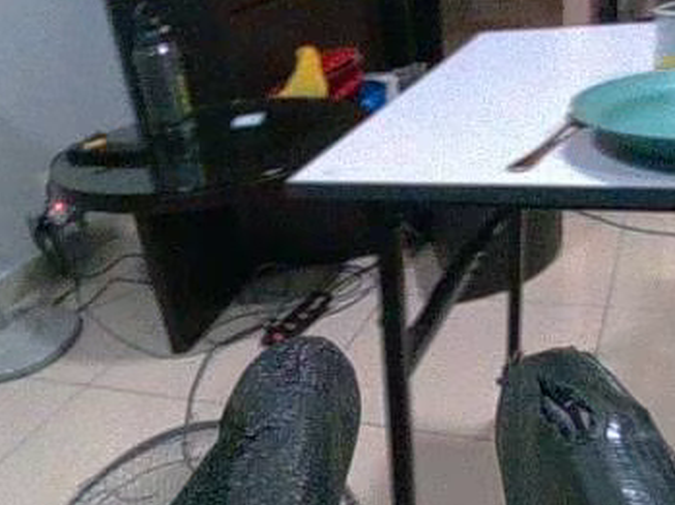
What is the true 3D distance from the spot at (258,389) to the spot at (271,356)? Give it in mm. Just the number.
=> 8
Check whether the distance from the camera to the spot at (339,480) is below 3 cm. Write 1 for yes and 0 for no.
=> 0
